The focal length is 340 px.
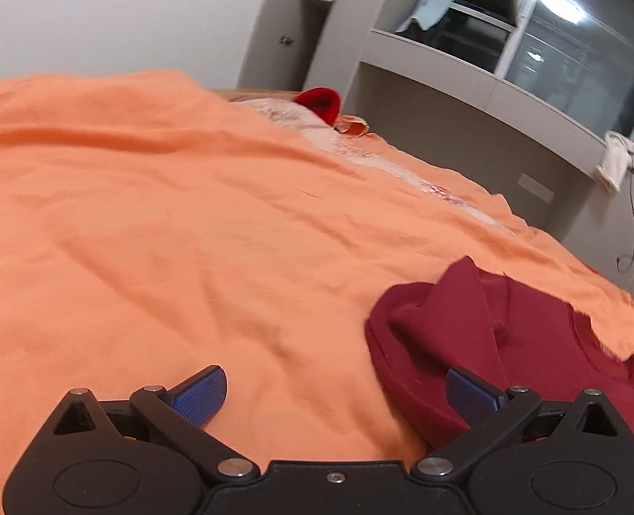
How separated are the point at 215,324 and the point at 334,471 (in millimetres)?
152

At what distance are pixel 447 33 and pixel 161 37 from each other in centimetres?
188.8

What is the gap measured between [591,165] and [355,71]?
1327 mm

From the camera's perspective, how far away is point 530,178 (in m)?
1.853

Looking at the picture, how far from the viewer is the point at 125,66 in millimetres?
1145

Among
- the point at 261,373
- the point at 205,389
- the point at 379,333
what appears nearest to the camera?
the point at 205,389

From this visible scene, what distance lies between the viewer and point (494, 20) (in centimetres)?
167.8

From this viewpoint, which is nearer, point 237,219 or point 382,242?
point 237,219

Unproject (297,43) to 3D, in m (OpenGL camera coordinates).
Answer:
(-0.146, 1.385, -1.887)

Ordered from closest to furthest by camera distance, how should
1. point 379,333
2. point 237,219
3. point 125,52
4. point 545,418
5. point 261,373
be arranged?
point 545,418 < point 261,373 < point 379,333 < point 237,219 < point 125,52

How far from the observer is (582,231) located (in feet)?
4.466

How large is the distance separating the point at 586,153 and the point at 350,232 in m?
1.626

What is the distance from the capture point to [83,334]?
0.473ft

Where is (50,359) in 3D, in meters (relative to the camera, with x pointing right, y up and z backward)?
(-0.131, -0.045, -0.122)

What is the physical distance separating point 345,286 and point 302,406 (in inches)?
5.24

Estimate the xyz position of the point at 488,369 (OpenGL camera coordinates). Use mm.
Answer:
(121, -78, -211)

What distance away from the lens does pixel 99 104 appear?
1.167ft

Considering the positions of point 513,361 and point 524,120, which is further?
point 524,120

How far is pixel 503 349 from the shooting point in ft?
0.883

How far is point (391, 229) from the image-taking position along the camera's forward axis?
39.0cm

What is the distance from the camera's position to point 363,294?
0.934 ft

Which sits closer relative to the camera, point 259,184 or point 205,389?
point 205,389

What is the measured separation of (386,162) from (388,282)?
0.588 m
